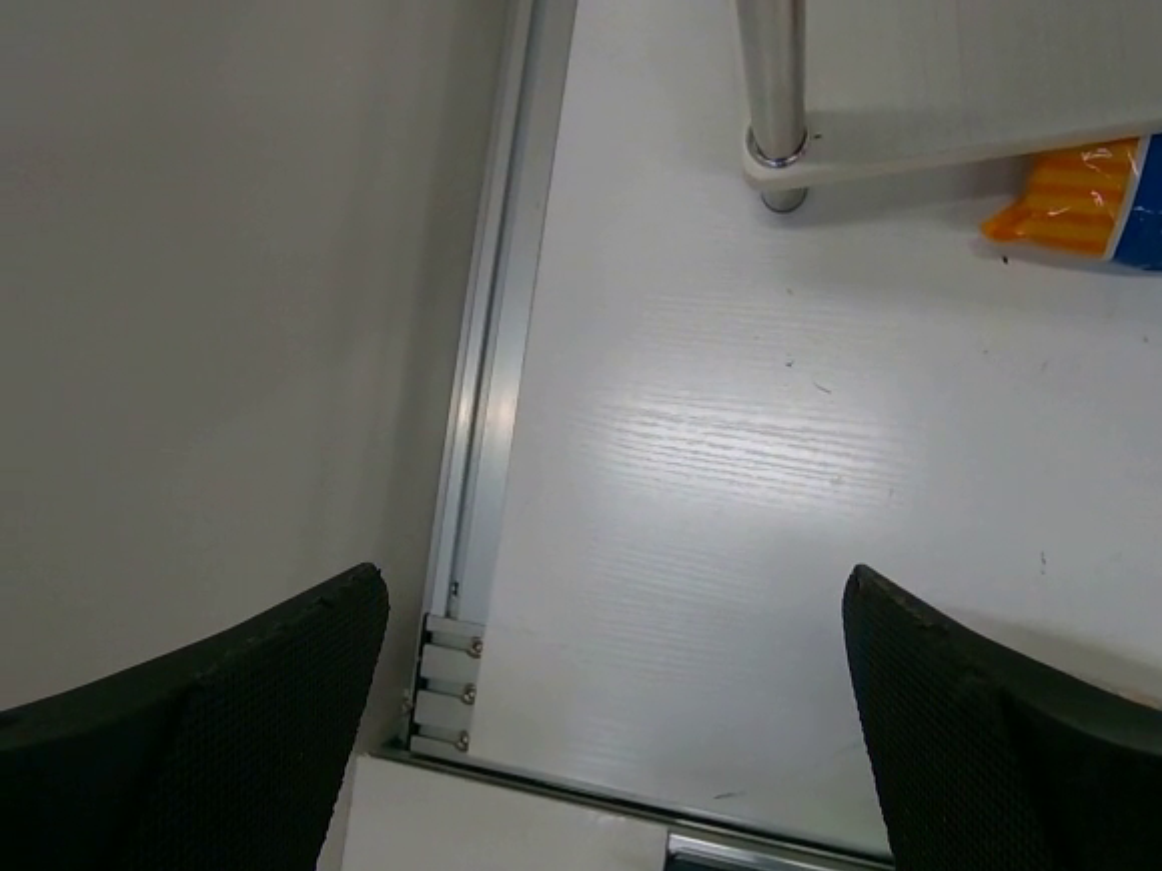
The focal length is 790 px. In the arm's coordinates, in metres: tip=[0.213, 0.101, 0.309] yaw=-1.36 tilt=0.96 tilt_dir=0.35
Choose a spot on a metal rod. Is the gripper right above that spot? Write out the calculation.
Metal rod: at (768, 127)
Where the gripper would land: (738, 550)
Gap right in the picture ≈ 0.023 m
Gap up in the picture ≈ 0.188 m
Picture right, in the arm's axes = (cos(yaw), sin(yaw)) = (cos(-1.36), sin(-1.36)) = (0.209, -0.978)
Picture up, in the arm's axes = (-sin(yaw), cos(yaw)) = (0.978, 0.209)
Move = gap right · picture right + gap up · picture up = 0.023 · (0.209, -0.978) + 0.188 · (0.978, 0.209) = (0.189, 0.017) m
Goal = tip + move = (0.213, 0.101) + (0.189, 0.017) = (0.402, 0.118) m
Length of the move = √(0.189² + 0.017²) = 0.190 m
Lined up (within 0.02 m)? 0.190 ≥ 0.02, so no
